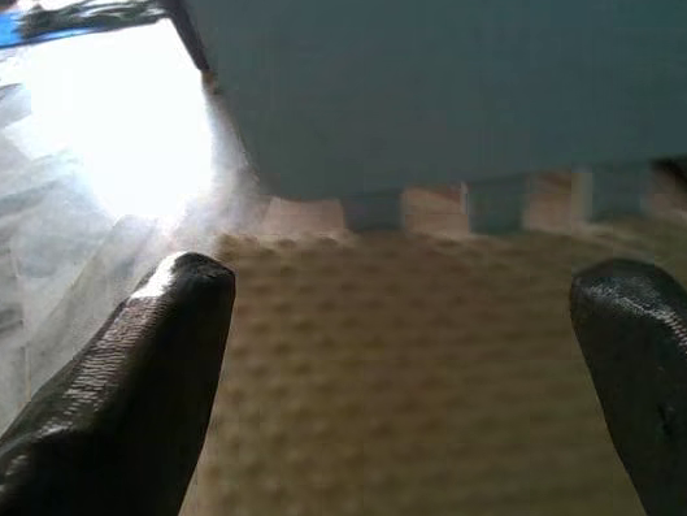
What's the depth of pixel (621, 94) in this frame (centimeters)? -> 33.6
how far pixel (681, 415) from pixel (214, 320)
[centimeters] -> 7.2
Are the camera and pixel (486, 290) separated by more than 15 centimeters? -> yes
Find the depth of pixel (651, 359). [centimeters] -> 7.3
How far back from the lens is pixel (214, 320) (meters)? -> 0.093
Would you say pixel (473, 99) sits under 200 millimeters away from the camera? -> no
